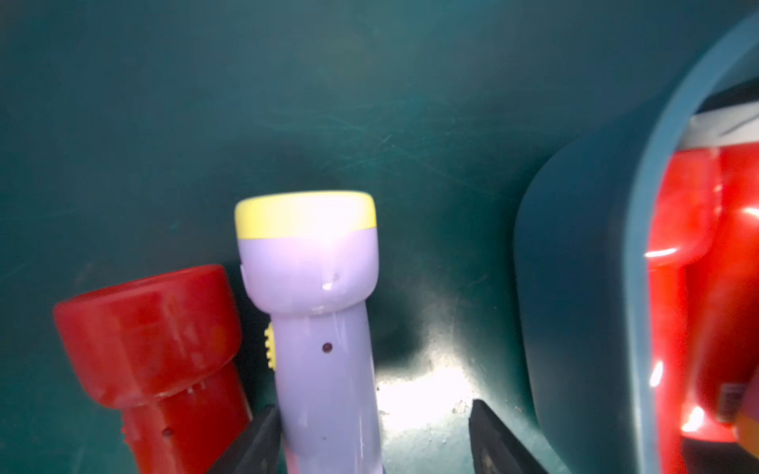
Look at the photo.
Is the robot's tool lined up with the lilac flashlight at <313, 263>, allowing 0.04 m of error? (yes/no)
no
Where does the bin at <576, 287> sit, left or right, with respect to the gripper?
right
